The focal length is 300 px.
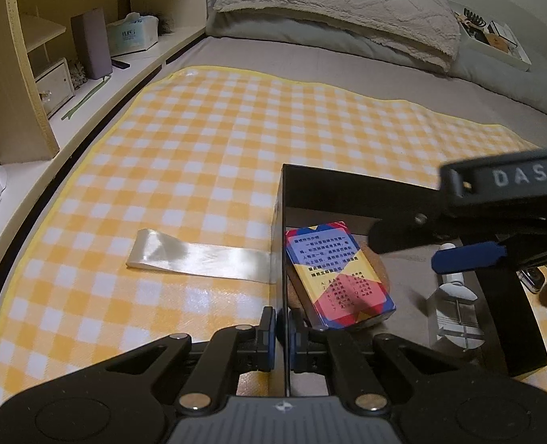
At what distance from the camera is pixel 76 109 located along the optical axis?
0.364 metres

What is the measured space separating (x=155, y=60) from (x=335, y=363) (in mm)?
618

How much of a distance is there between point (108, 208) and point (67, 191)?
67mm

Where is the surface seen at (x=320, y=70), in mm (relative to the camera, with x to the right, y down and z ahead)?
(103, -345, 608)

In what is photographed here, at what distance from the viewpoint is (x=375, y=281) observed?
21.0 cm

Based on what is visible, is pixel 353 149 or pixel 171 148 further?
pixel 353 149

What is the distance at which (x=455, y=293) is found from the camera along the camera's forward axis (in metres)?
0.222

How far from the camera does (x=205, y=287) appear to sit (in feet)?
0.720

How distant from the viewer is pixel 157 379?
0.064 meters

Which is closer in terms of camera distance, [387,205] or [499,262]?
[499,262]

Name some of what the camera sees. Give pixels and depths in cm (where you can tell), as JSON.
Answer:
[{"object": "black rectangular cardboard box", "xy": [364, 189], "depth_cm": 24.5}, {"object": "yellow-and-white checked cloth", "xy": [188, 161], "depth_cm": 32.5}, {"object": "clear plastic strip", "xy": [200, 259]}, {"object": "white plastic tube", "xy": [454, 297], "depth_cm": 22.1}, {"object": "colourful printed card pack", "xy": [338, 273], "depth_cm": 21.1}]

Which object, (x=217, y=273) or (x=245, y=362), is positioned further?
(x=217, y=273)

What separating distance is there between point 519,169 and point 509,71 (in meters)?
1.111

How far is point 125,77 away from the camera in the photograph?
0.443 m

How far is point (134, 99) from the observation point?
42.3 cm

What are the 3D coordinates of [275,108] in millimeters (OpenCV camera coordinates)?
(2, -179, 445)

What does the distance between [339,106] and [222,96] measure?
7.85 inches

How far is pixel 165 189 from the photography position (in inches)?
11.40
